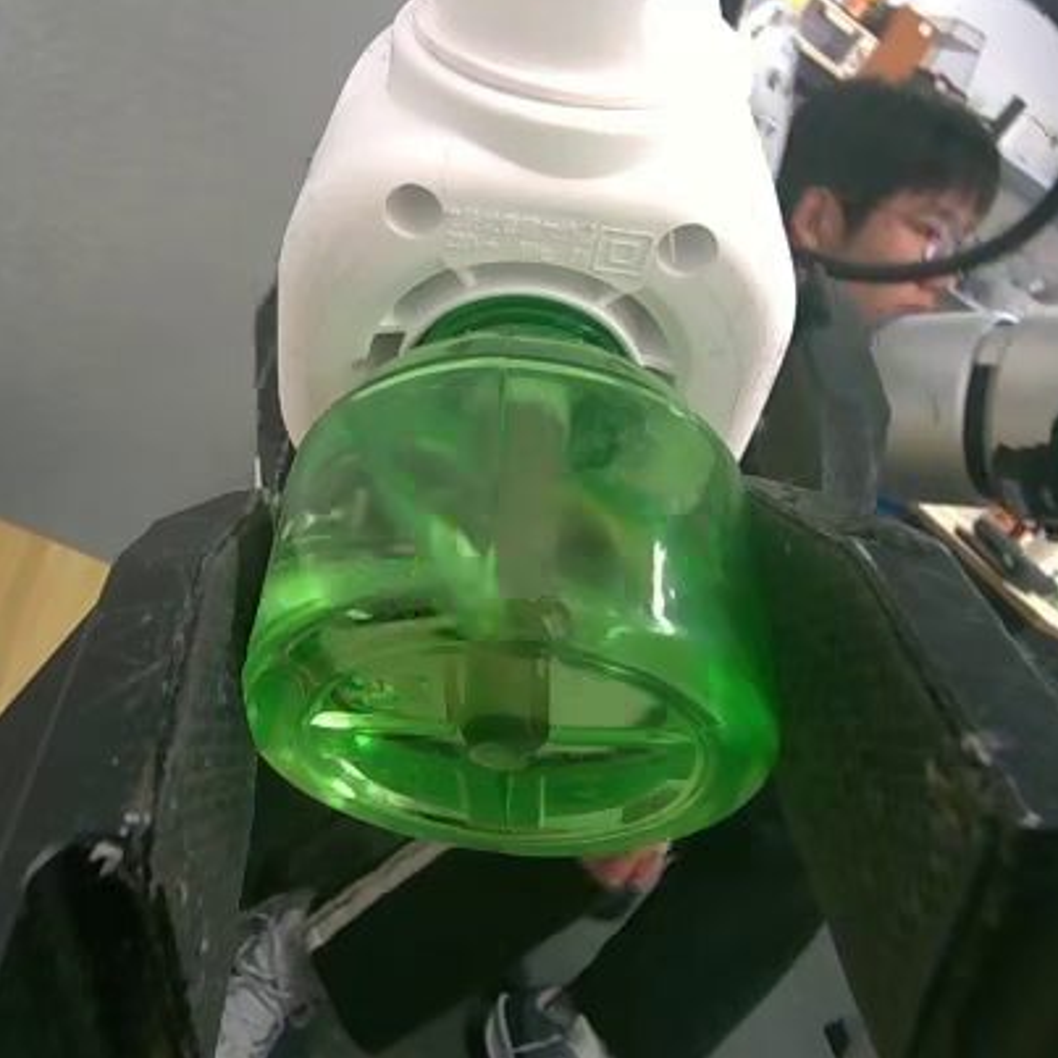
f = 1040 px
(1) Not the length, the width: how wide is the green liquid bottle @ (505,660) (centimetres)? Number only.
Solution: 4.1
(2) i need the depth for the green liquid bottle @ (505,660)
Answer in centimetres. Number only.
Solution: 7.7
